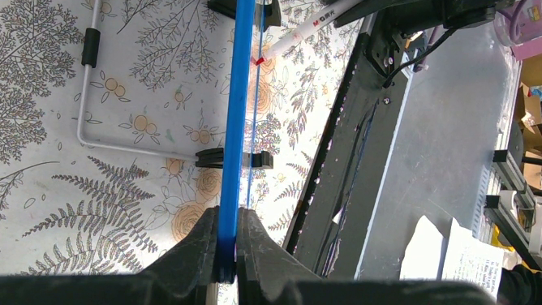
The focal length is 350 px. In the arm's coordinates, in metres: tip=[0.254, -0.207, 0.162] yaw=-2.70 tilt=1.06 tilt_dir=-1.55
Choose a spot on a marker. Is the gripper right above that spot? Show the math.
Marker: at (322, 19)
Where the gripper would land: (120, 204)
Error right in the image ~ 0.086 m
Error up in the image ~ 0.122 m
Image right, in the arm's axes = (cos(yaw), sin(yaw)) = (cos(-2.70), sin(-2.70)) = (-0.904, -0.427)
Image up, in the arm's axes = (-sin(yaw), cos(yaw)) = (0.427, -0.904)
Move = error right * image right + error up * image up = 0.086 * (-0.904, -0.427) + 0.122 * (0.427, -0.904) = (-0.026, -0.147) m
Target = tip + move = (0.254, -0.207) + (-0.026, -0.147) = (0.228, -0.354) m
Length of the move = sqrt((-0.026)**2 + (-0.147)**2) = 0.149 m
Lined up (within 0.02 m)? 0.149 >= 0.02, so no
